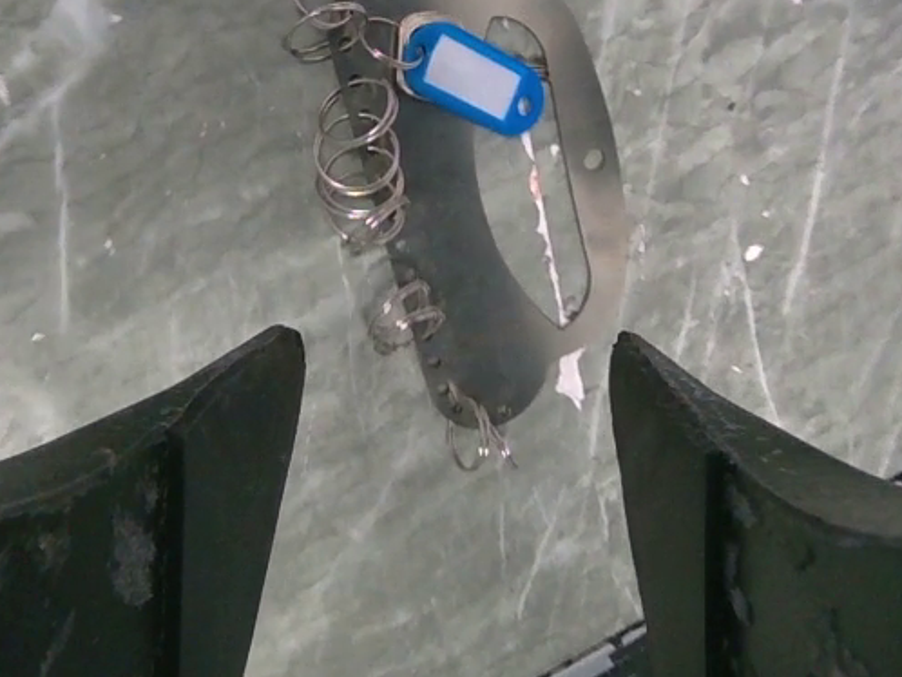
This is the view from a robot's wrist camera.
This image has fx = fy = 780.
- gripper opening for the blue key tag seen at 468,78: 0.9 in
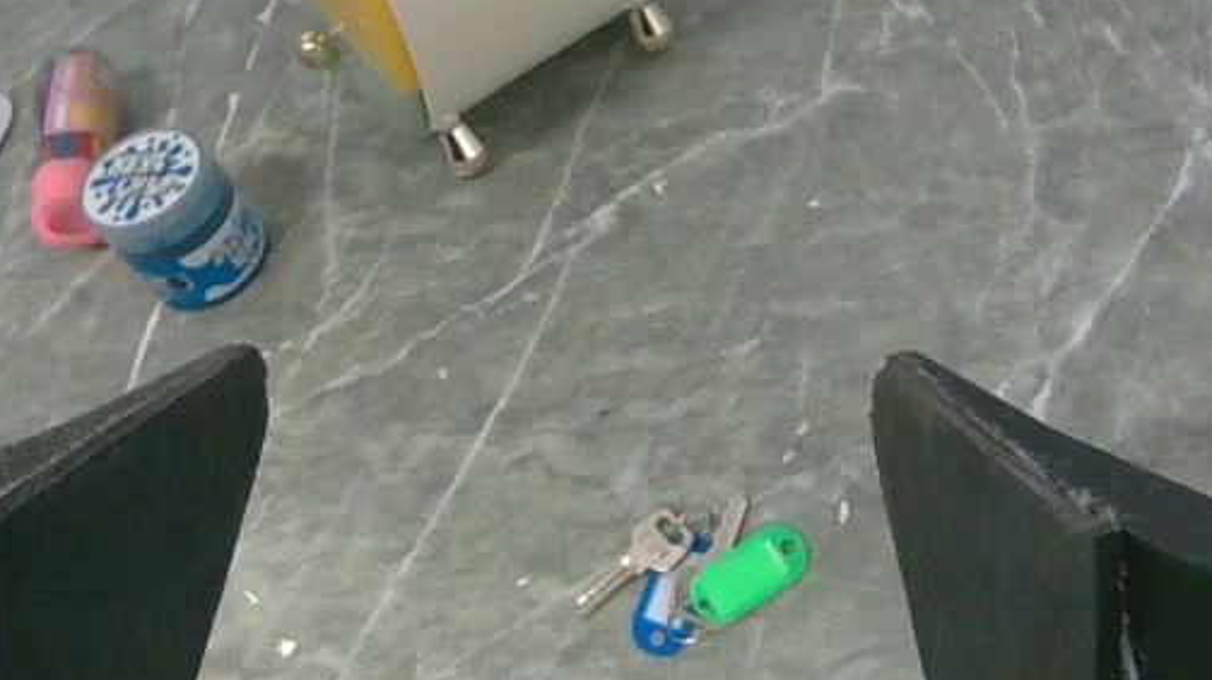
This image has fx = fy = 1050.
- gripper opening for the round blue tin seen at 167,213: 2.4 in
